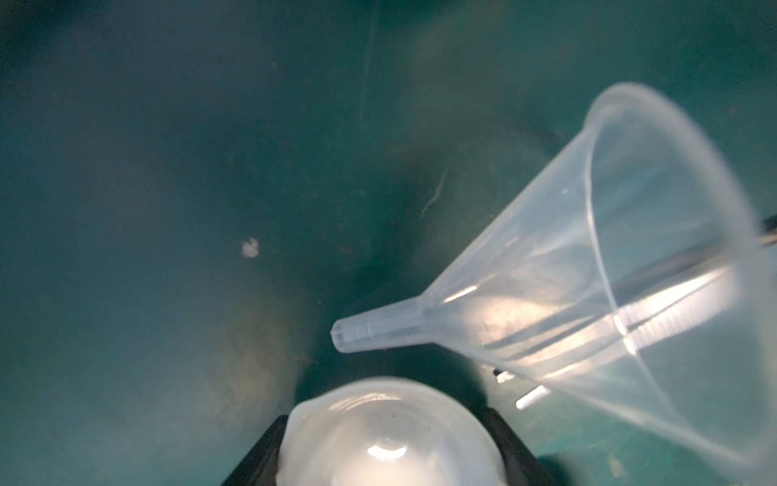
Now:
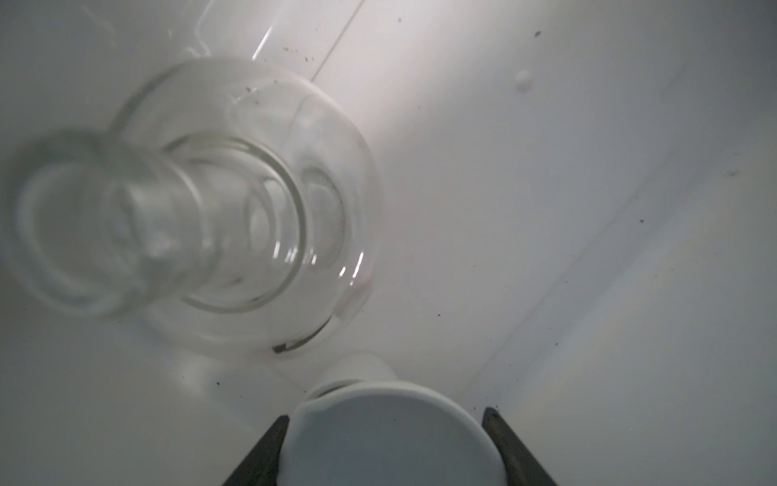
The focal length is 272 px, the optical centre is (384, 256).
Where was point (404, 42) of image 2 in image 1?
out of view
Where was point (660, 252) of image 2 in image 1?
out of view
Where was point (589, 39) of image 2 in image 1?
out of view
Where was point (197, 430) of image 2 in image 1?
out of view
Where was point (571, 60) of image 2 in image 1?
out of view
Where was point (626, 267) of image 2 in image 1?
out of view
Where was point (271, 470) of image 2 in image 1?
on the gripper
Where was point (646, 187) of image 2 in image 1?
out of view
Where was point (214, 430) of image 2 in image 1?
out of view
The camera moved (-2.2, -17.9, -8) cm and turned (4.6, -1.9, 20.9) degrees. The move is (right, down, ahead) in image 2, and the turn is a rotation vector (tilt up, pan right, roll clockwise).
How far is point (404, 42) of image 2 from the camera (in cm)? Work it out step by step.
Same point in image 1: out of view, so can't triangulate
Estimated depth ~ 11.0 cm
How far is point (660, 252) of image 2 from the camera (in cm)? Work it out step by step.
Same point in image 1: out of view, so can't triangulate
Estimated depth ~ 12.8 cm
